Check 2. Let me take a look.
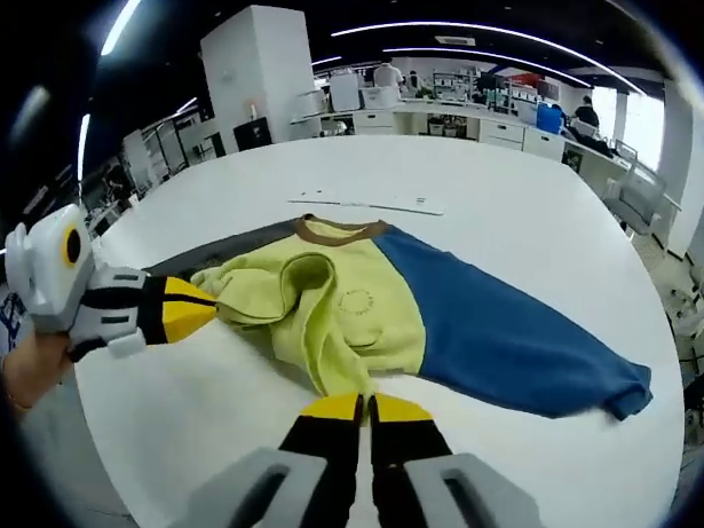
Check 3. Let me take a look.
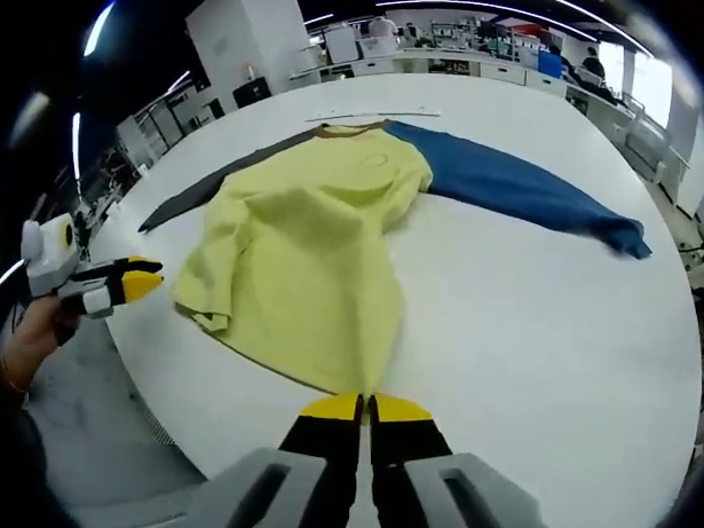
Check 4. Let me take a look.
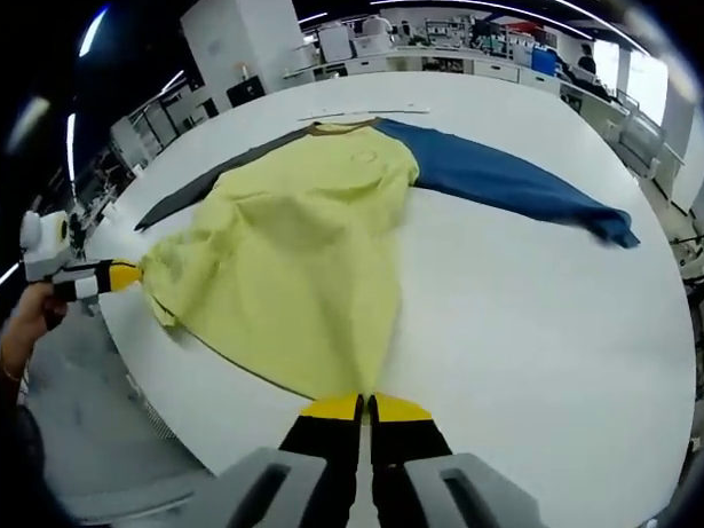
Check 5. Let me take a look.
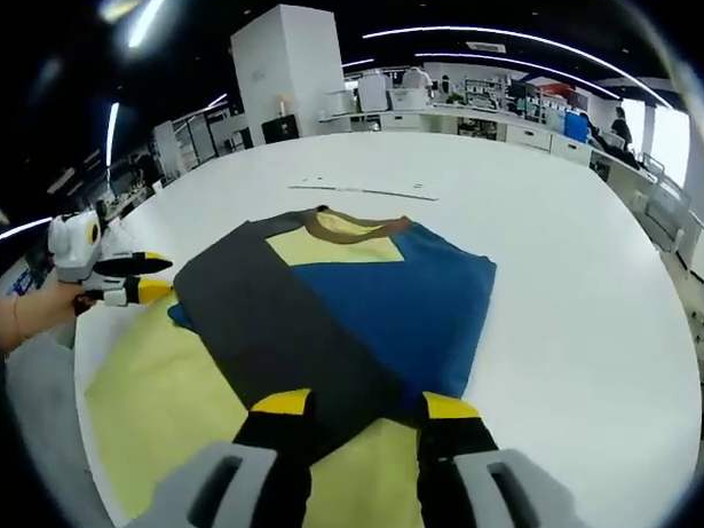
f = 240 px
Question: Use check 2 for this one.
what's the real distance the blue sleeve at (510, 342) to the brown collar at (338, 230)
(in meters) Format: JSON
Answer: {"value_m": 0.261}

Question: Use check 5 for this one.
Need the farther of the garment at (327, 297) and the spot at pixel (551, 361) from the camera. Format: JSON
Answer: {"value": "garment at (327, 297)"}

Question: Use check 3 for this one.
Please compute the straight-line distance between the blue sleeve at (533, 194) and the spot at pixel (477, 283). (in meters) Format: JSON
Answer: {"value_m": 0.140}

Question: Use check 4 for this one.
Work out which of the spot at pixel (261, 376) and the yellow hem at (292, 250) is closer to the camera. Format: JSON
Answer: {"value": "spot at pixel (261, 376)"}

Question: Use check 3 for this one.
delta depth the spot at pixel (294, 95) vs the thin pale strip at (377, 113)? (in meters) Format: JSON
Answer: {"value_m": 0.399}

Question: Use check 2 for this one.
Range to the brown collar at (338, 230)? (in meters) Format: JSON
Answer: {"value_m": 0.343}

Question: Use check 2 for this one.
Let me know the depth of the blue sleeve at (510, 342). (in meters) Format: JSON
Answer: {"value_m": 0.177}

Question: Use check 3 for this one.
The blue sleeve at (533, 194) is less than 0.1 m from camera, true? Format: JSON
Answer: {"value": false}

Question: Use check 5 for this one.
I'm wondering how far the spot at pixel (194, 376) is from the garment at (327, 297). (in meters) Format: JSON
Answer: {"value_m": 0.137}

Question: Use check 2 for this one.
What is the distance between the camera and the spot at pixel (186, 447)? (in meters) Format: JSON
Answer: {"value_m": 0.131}

